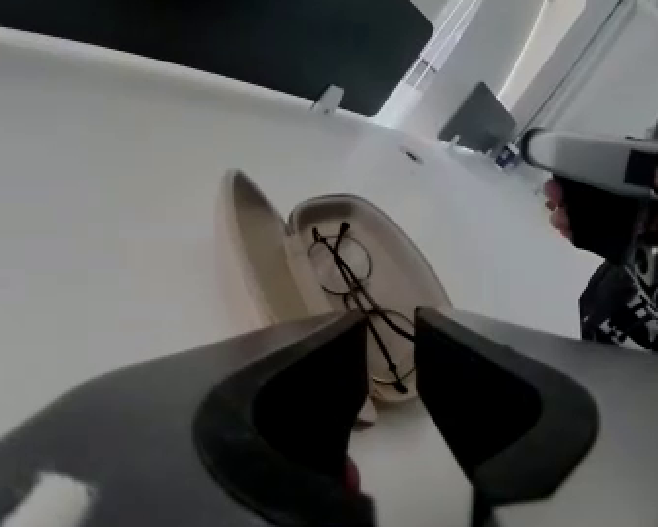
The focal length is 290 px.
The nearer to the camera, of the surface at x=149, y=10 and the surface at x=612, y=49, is the surface at x=149, y=10.
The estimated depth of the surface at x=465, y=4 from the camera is 62 cm.
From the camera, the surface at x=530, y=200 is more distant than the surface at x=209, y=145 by 83 cm.
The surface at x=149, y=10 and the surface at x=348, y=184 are 31 cm apart.
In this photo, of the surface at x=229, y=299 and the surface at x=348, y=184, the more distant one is the surface at x=348, y=184.
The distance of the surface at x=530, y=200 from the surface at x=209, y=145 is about 132 cm.
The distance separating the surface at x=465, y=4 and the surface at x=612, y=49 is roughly 254 cm.
